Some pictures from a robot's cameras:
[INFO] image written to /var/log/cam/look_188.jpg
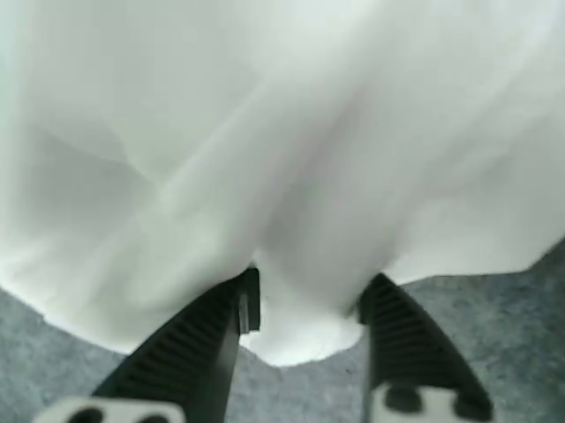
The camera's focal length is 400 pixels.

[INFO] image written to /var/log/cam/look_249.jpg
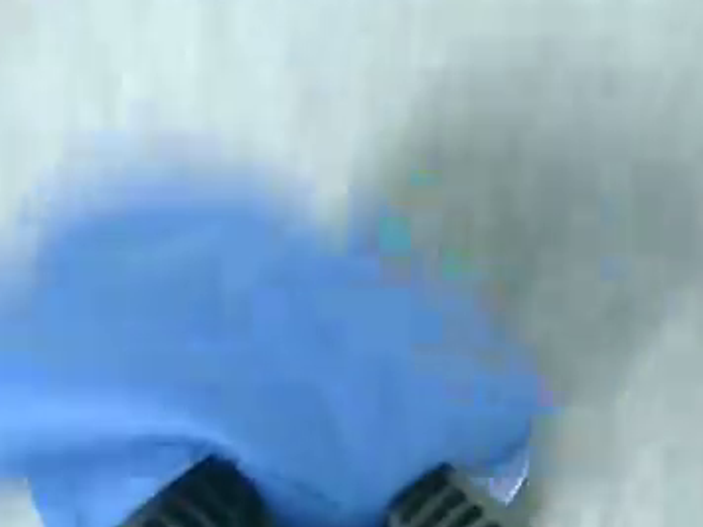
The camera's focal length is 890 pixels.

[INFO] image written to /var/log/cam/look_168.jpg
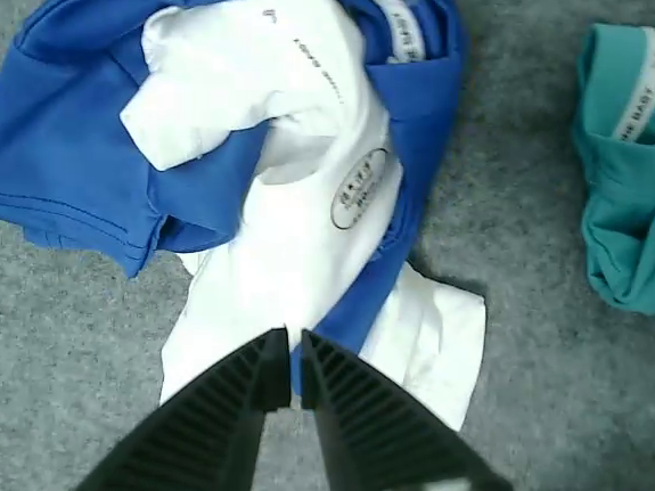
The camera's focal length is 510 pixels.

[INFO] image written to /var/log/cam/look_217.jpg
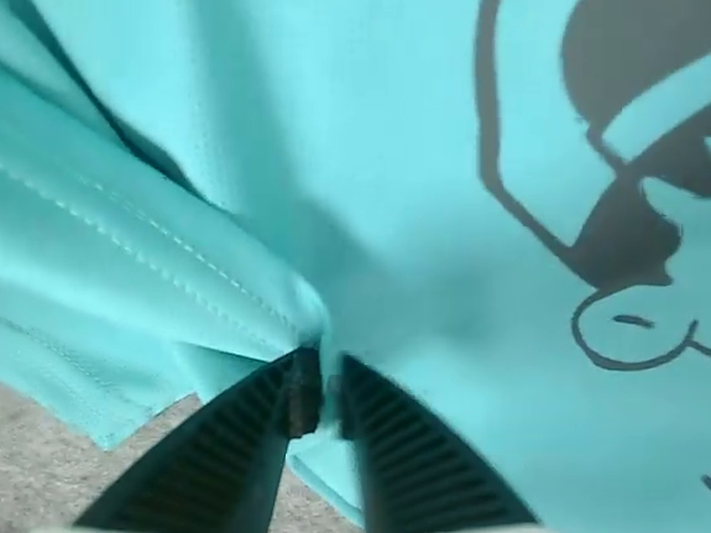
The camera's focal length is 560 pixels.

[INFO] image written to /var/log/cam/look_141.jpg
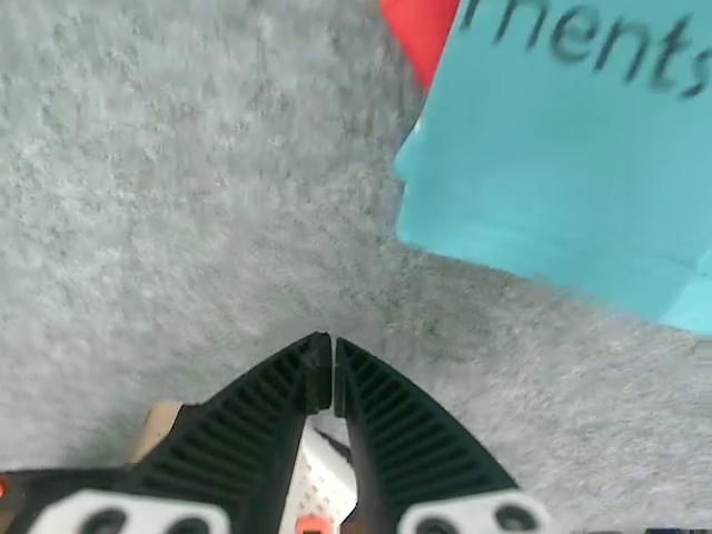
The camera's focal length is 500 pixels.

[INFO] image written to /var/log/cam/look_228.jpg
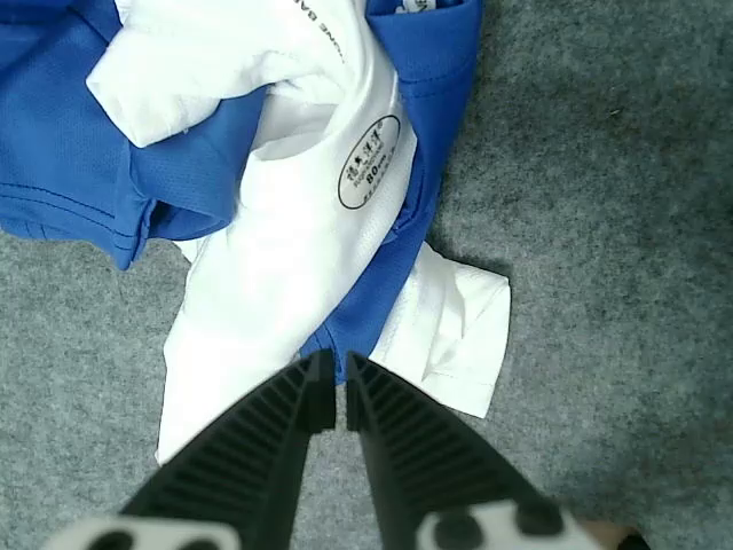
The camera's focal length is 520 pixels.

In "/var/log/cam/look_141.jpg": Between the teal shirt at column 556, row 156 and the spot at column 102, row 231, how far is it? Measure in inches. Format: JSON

{"result_in": 6.9}

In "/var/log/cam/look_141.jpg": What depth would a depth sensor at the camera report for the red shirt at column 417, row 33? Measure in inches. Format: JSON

{"result_in": 5.8}

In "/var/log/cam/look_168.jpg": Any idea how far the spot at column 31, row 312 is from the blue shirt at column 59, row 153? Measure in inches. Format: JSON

{"result_in": 4.0}

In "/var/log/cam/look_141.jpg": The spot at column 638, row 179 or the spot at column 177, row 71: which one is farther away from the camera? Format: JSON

{"result": "spot at column 177, row 71"}

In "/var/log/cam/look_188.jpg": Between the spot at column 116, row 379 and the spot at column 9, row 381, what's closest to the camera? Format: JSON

{"result": "spot at column 116, row 379"}

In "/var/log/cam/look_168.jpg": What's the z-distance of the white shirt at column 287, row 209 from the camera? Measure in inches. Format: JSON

{"result_in": 7.1}

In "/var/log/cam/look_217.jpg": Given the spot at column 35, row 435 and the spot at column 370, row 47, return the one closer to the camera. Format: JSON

{"result": "spot at column 370, row 47"}

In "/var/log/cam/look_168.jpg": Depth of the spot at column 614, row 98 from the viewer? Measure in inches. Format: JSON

{"result_in": 8.4}

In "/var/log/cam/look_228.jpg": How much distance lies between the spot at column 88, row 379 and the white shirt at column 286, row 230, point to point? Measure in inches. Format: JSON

{"result_in": 6.7}

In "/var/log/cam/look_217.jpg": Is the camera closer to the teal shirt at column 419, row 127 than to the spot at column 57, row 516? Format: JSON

{"result": true}

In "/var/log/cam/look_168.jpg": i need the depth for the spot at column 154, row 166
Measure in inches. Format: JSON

{"result_in": 7.4}

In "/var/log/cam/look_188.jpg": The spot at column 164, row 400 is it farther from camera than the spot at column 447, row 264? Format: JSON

{"result": false}

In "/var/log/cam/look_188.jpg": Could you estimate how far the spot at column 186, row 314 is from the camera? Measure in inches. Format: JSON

{"result_in": 4.7}

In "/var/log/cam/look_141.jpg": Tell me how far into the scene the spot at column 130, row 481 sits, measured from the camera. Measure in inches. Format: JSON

{"result_in": 3.1}

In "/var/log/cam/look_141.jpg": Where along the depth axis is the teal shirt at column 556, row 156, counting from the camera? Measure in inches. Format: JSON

{"result_in": 5.3}

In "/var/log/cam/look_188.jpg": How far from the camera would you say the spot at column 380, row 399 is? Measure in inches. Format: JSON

{"result_in": 3.3}

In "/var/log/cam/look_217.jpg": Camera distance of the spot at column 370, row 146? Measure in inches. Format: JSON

{"result_in": 4.5}

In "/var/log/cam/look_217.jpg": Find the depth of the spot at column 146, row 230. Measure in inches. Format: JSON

{"result_in": 4.9}

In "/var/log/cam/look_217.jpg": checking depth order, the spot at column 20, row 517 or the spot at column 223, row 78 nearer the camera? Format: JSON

{"result": "spot at column 223, row 78"}

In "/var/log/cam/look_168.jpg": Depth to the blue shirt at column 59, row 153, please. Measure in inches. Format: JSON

{"result_in": 9.4}

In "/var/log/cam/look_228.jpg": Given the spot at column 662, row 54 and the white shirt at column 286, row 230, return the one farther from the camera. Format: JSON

{"result": "spot at column 662, row 54"}

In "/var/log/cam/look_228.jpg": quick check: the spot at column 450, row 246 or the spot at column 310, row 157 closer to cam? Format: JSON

{"result": "spot at column 310, row 157"}

